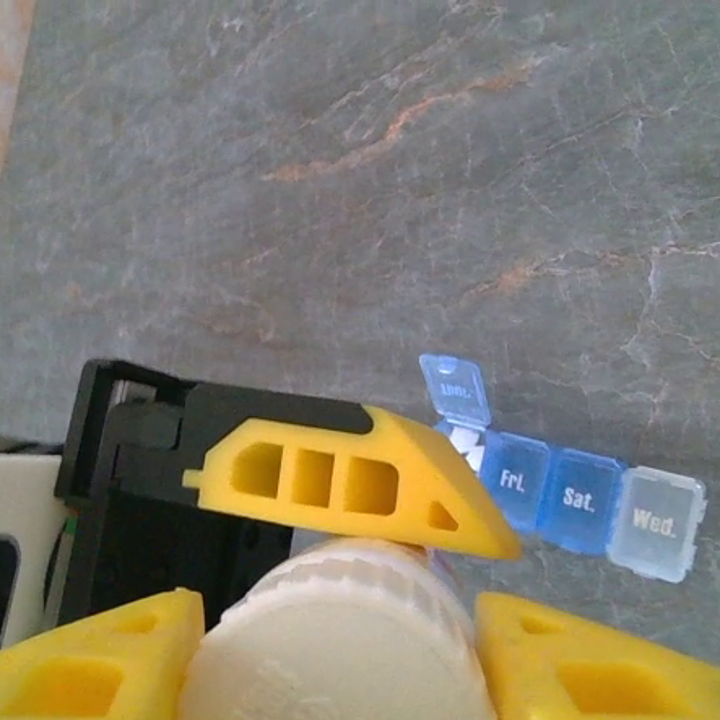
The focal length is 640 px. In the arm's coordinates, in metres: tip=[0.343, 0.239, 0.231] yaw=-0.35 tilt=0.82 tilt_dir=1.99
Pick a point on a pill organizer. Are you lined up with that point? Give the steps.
Pill organizer: at (564, 488)
Spot straight below the gripper: (345, 623)
Error right in the image ≈ -0.028 m (as if seen from straight overhead; perspective puts the point's pixel right of the landing spot)
Error up in the image ≈ 0.010 m
Image right, in the arm's axes = (cos(yaw), sin(yaw)) = (cos(-0.35), sin(-0.35)) = (0.939, -0.343)
Image up, in the arm's axes = (-sin(yaw), cos(yaw)) = (0.343, 0.939)
Move = error right · image right + error up · image up = -0.028 · (0.939, -0.343) + 0.010 · (0.343, 0.939) = (-0.023, 0.019) m
Goal = tip + move = (0.343, 0.239) + (-0.023, 0.019) = (0.320, 0.258) m
Distance to move = √((-0.023)² + 0.019²) = 0.030 m
Lined up (within 0.02 m)? 0.030 ≥ 0.02, so no
